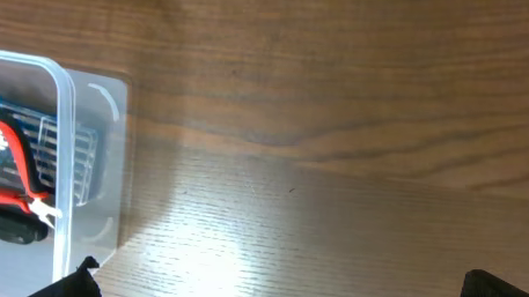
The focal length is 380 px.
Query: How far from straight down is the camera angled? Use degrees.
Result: 12
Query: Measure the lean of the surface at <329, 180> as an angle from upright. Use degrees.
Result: 90
